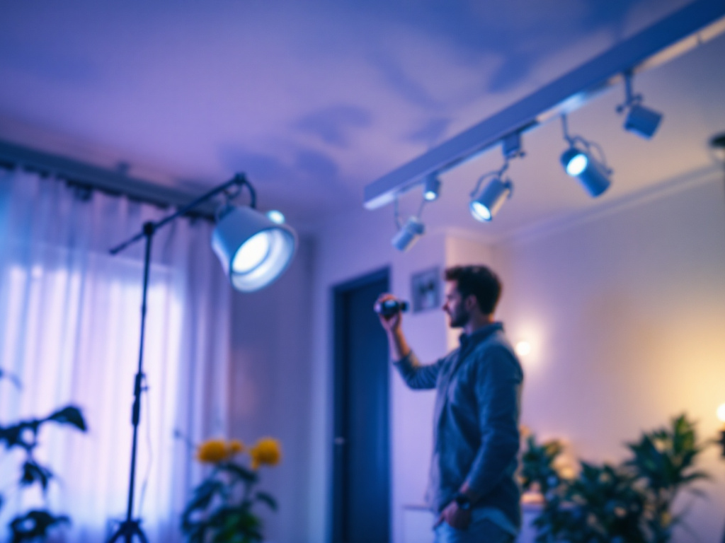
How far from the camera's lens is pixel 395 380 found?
15.3ft

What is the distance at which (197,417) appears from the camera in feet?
14.5

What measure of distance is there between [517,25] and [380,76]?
26.3 inches

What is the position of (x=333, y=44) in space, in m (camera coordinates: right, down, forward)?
(-0.13, -0.98, 2.95)

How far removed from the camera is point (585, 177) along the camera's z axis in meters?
2.68

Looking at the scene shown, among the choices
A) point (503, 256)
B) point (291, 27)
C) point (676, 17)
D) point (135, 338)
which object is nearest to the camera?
point (676, 17)

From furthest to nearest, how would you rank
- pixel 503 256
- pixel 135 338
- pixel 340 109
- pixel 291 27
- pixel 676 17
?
pixel 503 256 → pixel 135 338 → pixel 340 109 → pixel 291 27 → pixel 676 17

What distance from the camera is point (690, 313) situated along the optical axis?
4.07 metres

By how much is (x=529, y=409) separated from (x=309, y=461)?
1660 mm

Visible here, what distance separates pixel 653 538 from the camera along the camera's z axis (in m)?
3.57

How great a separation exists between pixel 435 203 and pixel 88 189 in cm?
222

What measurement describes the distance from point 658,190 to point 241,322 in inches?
115

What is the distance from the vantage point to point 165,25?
284 centimetres

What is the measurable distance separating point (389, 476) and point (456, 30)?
9.71 feet

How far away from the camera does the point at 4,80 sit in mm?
3287

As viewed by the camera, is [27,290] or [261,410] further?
[261,410]

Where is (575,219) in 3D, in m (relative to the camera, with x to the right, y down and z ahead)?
(1.45, -0.35, 4.73)

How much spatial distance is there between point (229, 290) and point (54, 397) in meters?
1.38

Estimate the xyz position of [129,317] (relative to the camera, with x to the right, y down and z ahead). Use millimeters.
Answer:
(-1451, 289, 4214)

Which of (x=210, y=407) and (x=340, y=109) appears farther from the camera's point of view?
(x=210, y=407)

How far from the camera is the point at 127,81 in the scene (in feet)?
10.7

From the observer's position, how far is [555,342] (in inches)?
187

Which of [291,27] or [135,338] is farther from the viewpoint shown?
[135,338]
